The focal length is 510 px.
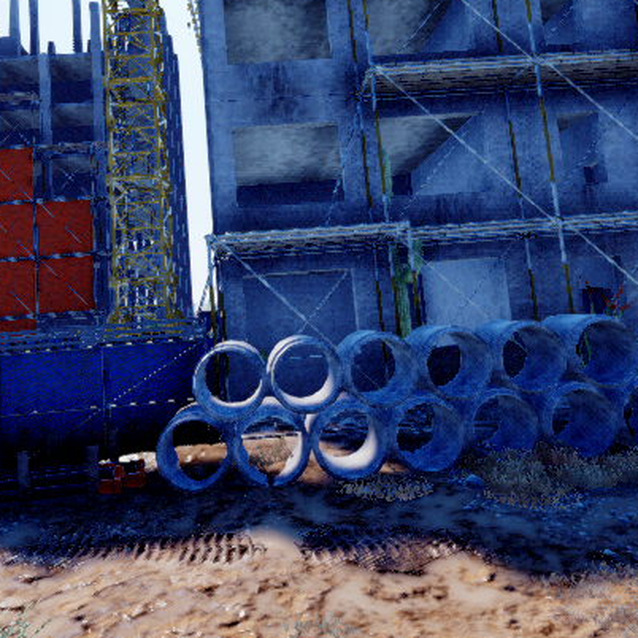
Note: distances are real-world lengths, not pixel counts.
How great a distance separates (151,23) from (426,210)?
18977mm

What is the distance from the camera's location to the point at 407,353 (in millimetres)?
8843

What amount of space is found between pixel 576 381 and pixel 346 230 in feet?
16.4

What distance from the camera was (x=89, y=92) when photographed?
3897cm

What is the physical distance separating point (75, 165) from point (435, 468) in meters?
38.3

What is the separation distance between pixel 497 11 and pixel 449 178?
5332 mm

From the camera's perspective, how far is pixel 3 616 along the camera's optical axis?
503 cm

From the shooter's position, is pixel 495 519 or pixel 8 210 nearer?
pixel 495 519

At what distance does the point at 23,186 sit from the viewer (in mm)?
32752

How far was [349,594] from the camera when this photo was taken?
5.54 meters

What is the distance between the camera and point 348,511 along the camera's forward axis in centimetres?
756

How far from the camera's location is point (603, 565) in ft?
19.2

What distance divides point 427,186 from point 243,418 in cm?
1433

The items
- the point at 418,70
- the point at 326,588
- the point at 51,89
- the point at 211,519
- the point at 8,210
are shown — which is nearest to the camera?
the point at 326,588

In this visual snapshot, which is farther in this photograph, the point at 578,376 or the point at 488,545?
the point at 578,376

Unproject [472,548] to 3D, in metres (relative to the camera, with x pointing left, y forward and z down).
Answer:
(-1.67, 6.30, 2.51)

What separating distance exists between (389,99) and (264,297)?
10.2 meters

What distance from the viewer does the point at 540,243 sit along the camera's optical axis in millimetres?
14021

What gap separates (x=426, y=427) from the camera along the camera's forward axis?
36.5ft

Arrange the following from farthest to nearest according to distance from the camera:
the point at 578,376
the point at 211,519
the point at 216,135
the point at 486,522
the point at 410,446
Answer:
the point at 216,135 > the point at 410,446 > the point at 578,376 > the point at 211,519 > the point at 486,522

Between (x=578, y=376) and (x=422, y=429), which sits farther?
(x=422, y=429)

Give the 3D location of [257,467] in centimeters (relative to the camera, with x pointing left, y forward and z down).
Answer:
(110, 899, 246)

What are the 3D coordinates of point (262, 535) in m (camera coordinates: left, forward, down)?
(0.76, 6.79, 2.68)
